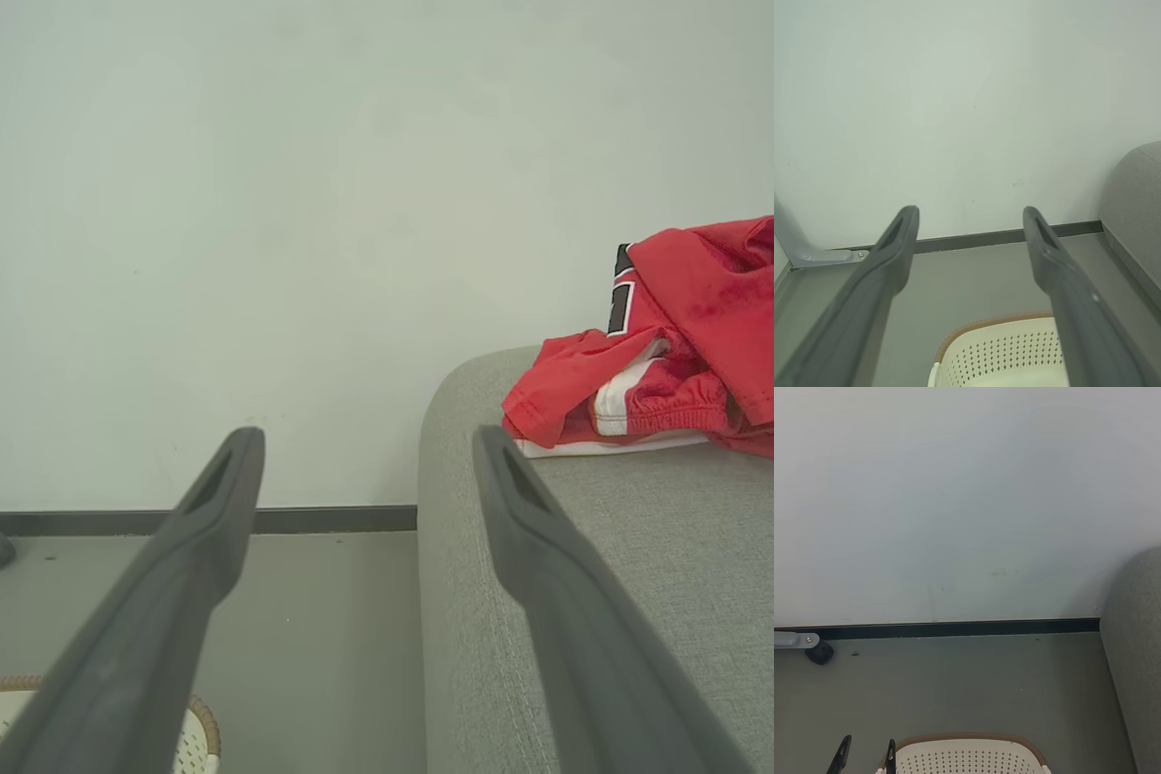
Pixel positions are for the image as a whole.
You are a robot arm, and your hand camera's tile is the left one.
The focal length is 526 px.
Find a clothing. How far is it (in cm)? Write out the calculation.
Location: (742, 343)
Edge pixels: (746, 453), (762, 217)
Apparent size = √((762 - 746)² + (453 - 217)²) = 237 px
Real size ≈ 15.6 cm
Depth = focal length · real size / apparent size = 526 · 15.6 / 237 = 34.6 cm
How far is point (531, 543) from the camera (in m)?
0.08
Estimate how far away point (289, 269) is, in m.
0.63
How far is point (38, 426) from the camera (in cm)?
75.6
